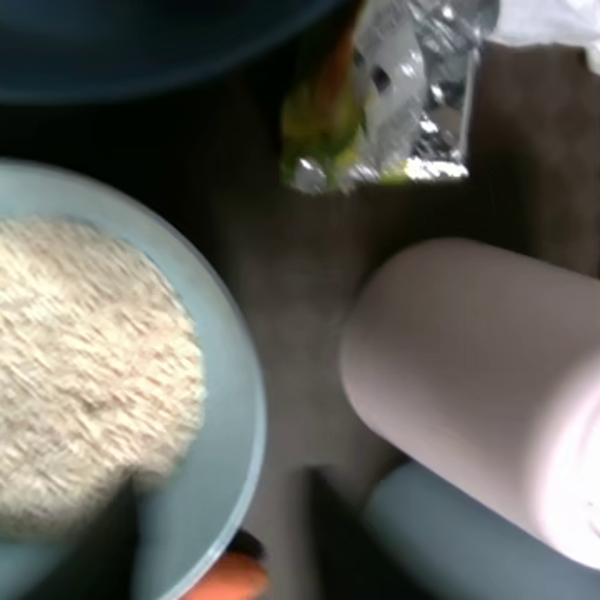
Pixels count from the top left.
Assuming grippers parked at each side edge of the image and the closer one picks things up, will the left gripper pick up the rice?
yes
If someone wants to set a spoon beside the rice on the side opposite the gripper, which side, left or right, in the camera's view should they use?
left
